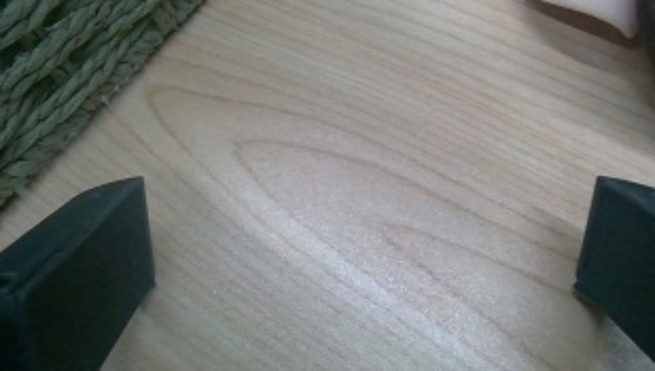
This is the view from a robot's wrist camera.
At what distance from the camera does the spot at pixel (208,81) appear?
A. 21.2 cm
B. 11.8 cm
B. 11.8 cm
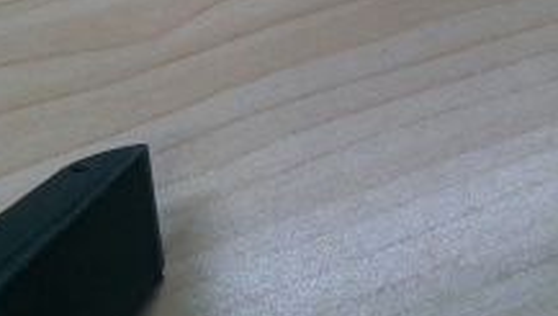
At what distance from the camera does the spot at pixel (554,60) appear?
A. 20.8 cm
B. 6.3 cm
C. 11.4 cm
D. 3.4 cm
C. 11.4 cm
